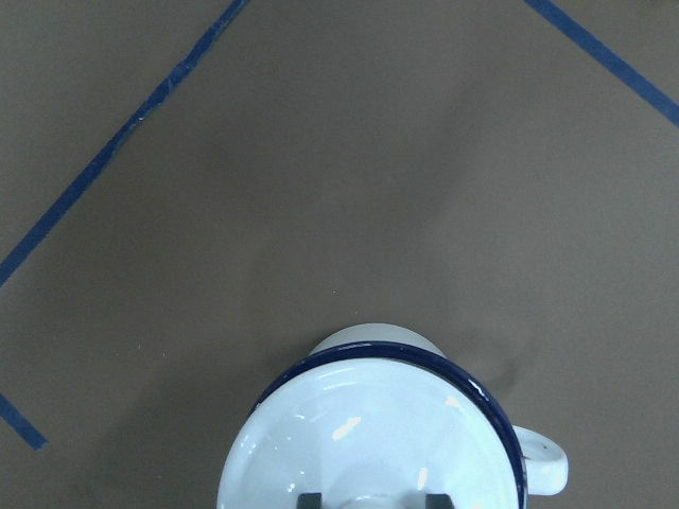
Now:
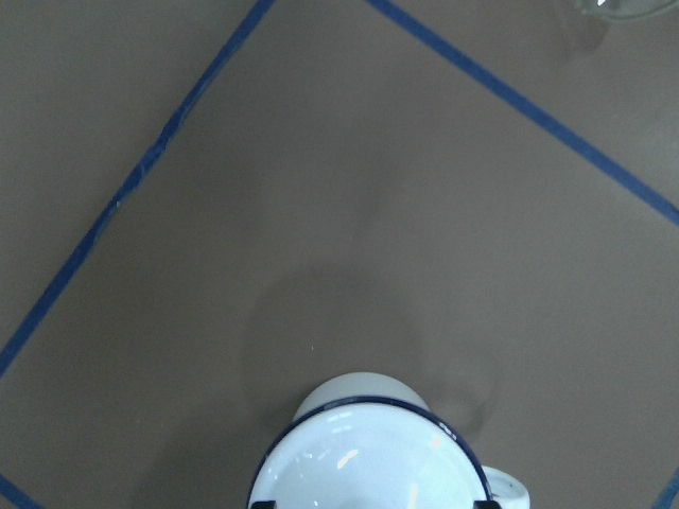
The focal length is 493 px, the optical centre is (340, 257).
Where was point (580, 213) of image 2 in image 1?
[649, 175]
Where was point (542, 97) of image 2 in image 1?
[619, 41]
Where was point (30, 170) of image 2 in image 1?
[54, 74]
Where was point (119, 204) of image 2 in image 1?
[142, 119]
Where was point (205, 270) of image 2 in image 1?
[224, 197]
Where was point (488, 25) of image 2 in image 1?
out of view
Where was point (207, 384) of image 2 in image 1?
[213, 319]
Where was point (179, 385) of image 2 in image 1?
[184, 316]
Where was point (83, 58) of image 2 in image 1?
out of view
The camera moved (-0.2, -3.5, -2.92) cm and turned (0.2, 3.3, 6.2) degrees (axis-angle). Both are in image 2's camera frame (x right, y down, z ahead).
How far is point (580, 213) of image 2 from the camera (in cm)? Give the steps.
Match in image 1: (649, 175)
Lens distortion: small
With the camera's turn undone = (649, 175) rotated by (-0.2, -3.3, -6.2) degrees = (601, 149)
Shift in y = 149 − 213 = -64 px
Pixels from centre = 149 − 257 = -108 px
Depth = (focal length × move down − pixels from centre × move ahead) / shift = (493 × (-3.5) − (-108) × (-2.92)) / (-64) = (-1725.5 − 315.36) / (-64) = -2040.86 / (-64) = 31.9 cm
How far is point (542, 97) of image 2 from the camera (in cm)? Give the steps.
Match in image 1: (619, 41)
Lens distortion: small
With the camera's turn undone = (619, 41) rotated by (-0.2, -3.3, -6.2) degrees = (559, 23)
Shift in y = 23 − 97 = -74 px
Pixels from centre = 23 − 257 = -234 px
Depth = (focal length × move down − pixels from centre × move ahead) / shift = (493 × (-3.5) − (-234) × (-2.92)) / (-74) = (-1725.5 − 683.28) / (-74) = -2408.78 / (-74) = 32.6 cm
